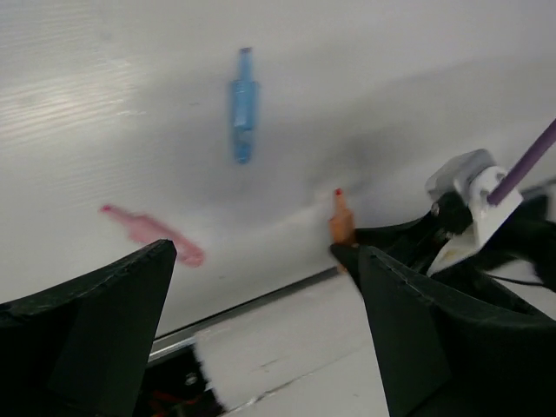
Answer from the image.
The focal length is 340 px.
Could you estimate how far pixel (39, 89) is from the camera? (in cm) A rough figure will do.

29

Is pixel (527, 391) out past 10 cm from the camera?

Nope.

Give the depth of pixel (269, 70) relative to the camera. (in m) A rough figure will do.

0.35

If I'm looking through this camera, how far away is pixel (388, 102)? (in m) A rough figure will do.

0.41

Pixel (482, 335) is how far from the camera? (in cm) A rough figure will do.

6

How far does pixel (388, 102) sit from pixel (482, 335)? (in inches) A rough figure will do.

16

